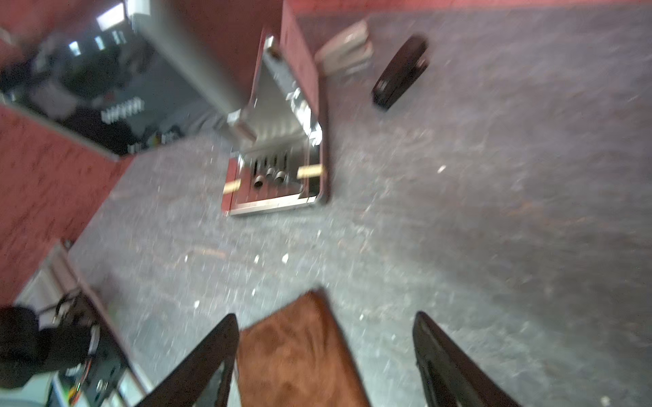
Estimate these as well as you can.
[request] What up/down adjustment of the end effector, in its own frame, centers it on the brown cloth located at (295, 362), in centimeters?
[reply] down: 19.4
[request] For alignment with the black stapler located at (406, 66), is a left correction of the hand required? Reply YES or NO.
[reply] NO
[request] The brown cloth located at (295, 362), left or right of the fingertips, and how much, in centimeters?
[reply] left: 3.2
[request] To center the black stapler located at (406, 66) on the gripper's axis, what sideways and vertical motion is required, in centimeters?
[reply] right: 12.0 / up: 10.1
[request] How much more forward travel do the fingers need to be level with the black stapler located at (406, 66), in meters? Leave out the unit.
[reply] 0.318
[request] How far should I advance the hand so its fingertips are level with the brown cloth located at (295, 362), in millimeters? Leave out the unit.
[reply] 99
